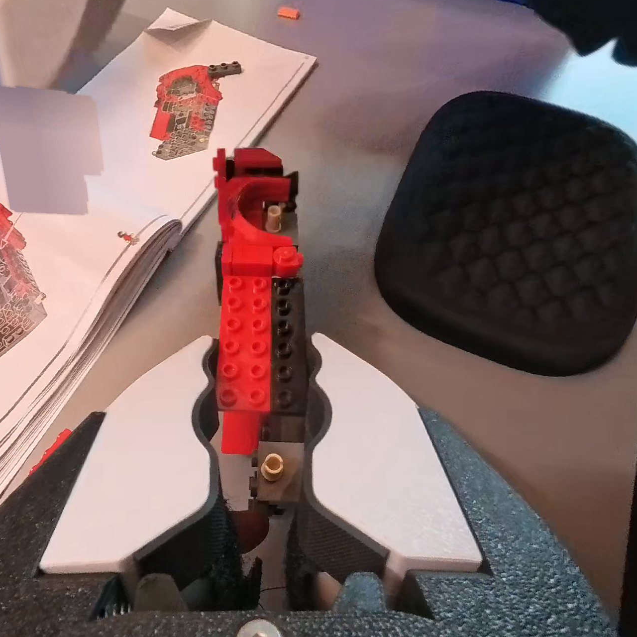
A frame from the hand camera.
Depth of the black quilted case @ (516,231) from the viewer? Round it.
0.23 metres
Find the depth of the tan pin @ (273,466). Round it.
0.11 metres
quick q: the surface at (625,412) farther from cam than the surface at (265,227)? Yes or no?
yes
distance camera the surface at (5,12)
Round it.
0.08 metres
